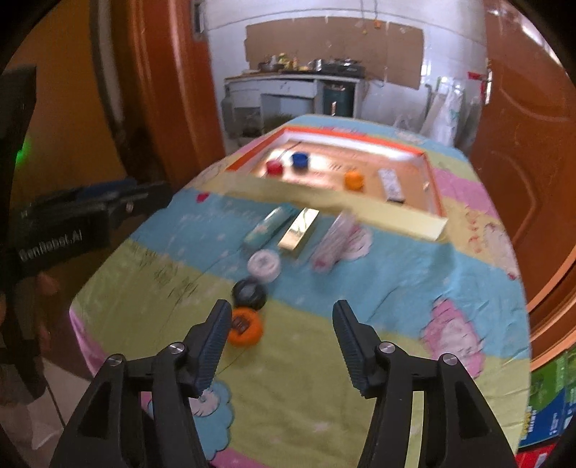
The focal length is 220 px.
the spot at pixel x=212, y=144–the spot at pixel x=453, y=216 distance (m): 0.427
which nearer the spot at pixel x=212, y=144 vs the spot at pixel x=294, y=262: spot at pixel x=294, y=262
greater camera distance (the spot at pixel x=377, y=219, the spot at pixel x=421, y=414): spot at pixel x=377, y=219
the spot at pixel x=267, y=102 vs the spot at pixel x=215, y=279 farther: spot at pixel x=267, y=102
